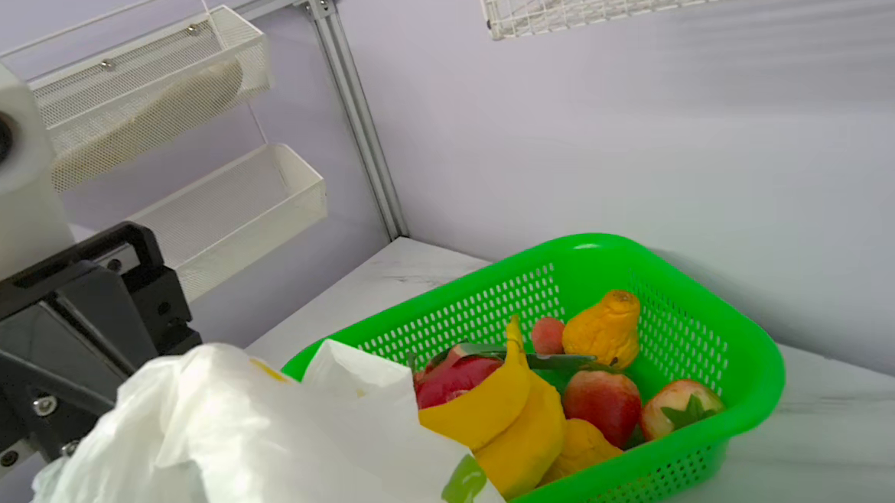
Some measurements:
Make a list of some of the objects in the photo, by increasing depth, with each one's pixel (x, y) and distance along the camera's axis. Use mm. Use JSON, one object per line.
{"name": "yellow banana", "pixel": [473, 419], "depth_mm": 345}
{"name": "red peach", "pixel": [681, 404], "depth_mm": 367}
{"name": "red peach", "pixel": [610, 402], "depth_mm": 408}

